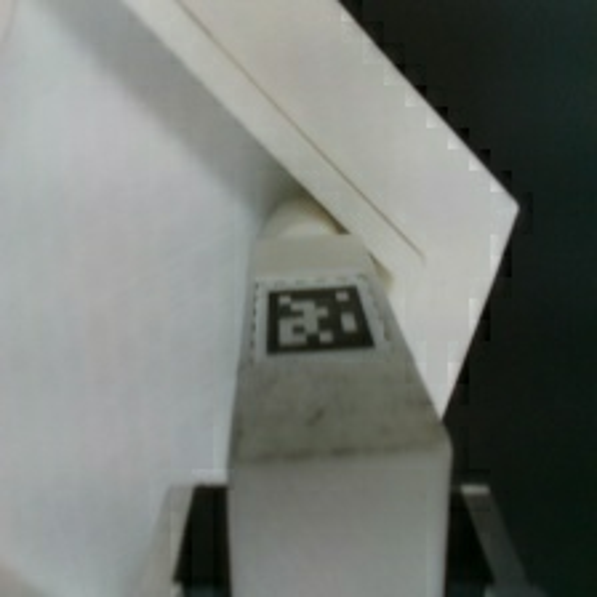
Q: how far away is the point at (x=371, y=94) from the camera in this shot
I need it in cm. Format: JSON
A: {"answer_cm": 11.3}
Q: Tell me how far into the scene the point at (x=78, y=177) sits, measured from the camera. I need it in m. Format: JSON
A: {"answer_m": 0.134}
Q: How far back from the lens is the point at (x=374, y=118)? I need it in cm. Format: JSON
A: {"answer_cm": 11.4}
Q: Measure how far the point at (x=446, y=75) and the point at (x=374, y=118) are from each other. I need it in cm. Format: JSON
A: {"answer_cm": 4.2}
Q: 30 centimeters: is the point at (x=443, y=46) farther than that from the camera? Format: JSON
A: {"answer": false}
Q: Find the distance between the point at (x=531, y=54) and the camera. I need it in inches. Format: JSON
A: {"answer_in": 5.6}
